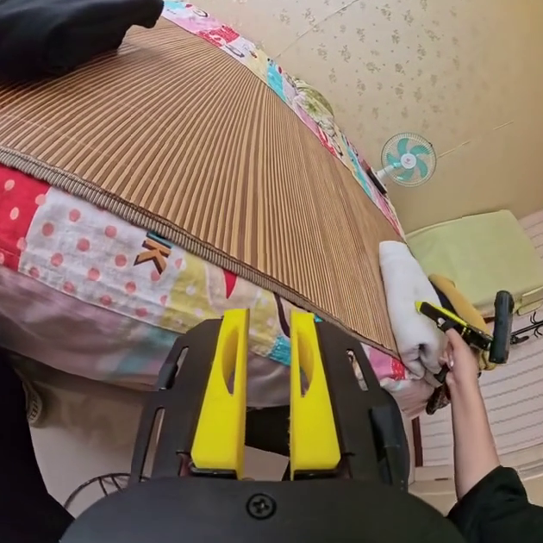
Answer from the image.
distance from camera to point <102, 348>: 228 millimetres
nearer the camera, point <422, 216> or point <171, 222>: Point <171, 222>
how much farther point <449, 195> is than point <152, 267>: 1978 millimetres
